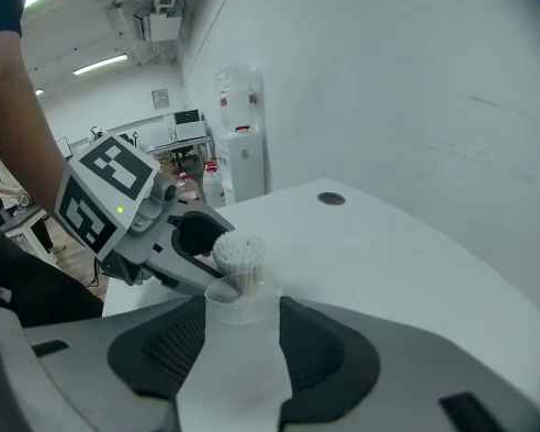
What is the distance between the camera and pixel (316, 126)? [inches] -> 29.6 inches
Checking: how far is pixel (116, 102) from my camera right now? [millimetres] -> 2826 millimetres
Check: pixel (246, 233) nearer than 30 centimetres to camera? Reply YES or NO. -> YES
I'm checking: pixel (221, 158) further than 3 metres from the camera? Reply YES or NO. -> NO
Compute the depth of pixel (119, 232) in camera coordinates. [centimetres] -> 8.2 centimetres
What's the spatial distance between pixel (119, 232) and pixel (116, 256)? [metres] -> 0.036 metres
